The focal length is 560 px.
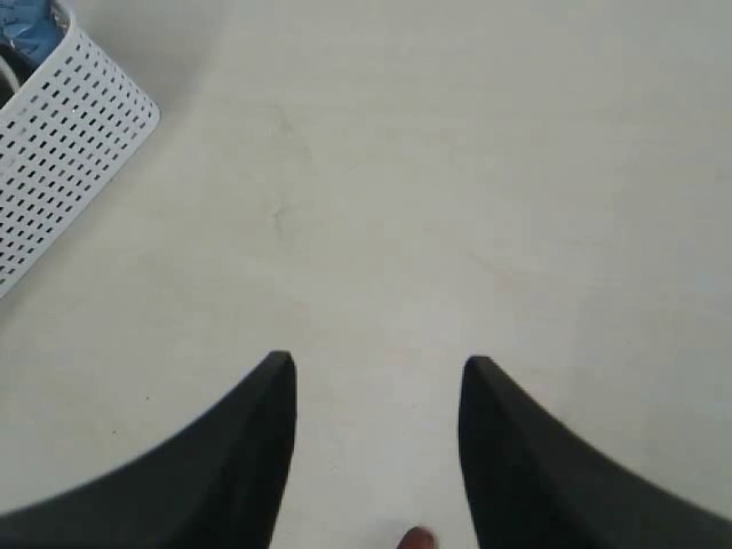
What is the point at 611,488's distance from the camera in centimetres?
7.0

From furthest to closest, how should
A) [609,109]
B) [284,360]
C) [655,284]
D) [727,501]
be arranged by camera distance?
[609,109] > [655,284] > [727,501] > [284,360]

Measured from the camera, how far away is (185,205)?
366 millimetres

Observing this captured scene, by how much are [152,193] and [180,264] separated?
62 millimetres

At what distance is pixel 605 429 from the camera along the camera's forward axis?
243mm

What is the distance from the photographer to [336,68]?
0.361m

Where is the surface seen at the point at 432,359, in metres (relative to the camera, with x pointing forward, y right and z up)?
(0.277, 0.033, -0.053)

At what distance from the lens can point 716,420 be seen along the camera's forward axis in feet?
0.758

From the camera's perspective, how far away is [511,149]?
0.301 m

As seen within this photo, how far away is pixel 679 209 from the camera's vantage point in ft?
0.863

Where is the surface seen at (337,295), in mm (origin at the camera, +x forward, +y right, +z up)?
(307, -15, -24)

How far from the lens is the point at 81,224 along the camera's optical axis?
1.289 feet

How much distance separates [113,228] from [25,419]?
0.129 m

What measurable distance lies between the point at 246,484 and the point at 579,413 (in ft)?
0.674

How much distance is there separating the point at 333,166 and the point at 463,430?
0.796 feet

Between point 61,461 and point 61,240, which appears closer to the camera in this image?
point 61,461

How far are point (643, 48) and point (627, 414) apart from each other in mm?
186

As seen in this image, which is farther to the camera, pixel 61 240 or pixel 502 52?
pixel 61 240

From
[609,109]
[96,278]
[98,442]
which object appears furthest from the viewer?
[96,278]

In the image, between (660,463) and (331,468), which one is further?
(331,468)

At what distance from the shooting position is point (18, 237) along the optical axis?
37.4 cm

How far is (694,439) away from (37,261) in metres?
0.403

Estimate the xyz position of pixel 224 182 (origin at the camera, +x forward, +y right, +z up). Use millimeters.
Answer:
(362, -90, 44)
